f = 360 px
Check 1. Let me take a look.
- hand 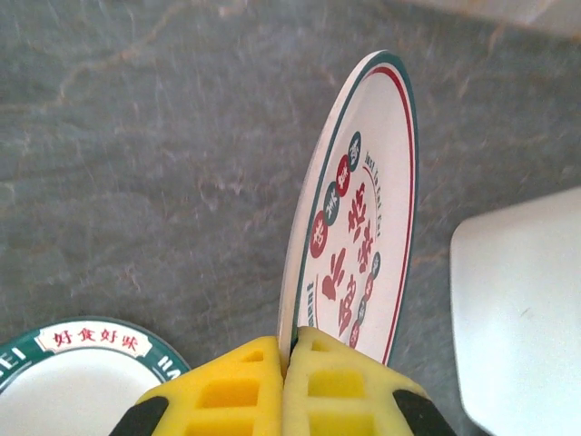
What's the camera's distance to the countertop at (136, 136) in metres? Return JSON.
{"answer_m": 0.294}
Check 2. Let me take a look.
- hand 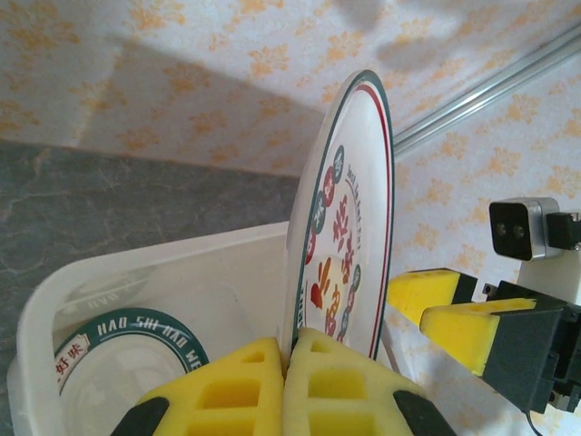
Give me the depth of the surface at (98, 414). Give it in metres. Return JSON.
{"answer_m": 0.324}
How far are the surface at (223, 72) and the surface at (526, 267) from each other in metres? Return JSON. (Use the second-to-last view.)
{"answer_m": 0.280}
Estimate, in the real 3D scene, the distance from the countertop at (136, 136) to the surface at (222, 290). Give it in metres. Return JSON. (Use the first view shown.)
{"answer_m": 0.145}
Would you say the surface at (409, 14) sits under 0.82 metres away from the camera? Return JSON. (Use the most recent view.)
{"answer": true}
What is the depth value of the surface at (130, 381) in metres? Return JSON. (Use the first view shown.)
{"answer_m": 0.263}
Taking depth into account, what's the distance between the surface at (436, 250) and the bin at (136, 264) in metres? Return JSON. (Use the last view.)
{"answer_m": 0.628}
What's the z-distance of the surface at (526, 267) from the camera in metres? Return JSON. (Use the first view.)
{"answer_m": 0.235}
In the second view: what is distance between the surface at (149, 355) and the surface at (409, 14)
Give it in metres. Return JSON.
{"answer_m": 0.483}
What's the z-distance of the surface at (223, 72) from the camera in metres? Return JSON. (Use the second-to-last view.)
{"answer_m": 0.315}
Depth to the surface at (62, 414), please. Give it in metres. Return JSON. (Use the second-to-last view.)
{"answer_m": 0.254}
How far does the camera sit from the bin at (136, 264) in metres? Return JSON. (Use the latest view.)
{"answer_m": 0.246}
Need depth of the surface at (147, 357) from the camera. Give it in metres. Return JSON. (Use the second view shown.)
{"answer_m": 0.377}
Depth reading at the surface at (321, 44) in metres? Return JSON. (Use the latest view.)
{"answer_m": 0.413}
